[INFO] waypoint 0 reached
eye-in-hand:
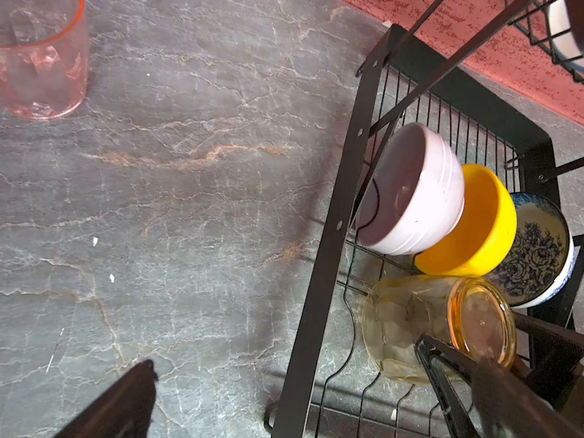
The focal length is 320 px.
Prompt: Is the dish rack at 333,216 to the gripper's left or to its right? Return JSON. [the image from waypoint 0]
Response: {"result": "right"}

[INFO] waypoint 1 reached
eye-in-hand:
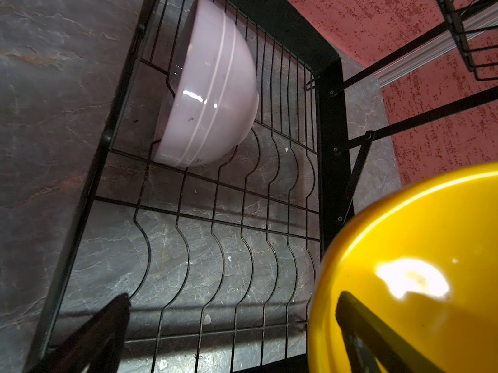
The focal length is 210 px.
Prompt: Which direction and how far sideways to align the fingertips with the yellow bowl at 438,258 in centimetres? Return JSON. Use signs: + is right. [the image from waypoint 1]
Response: {"right_cm": 10.5}

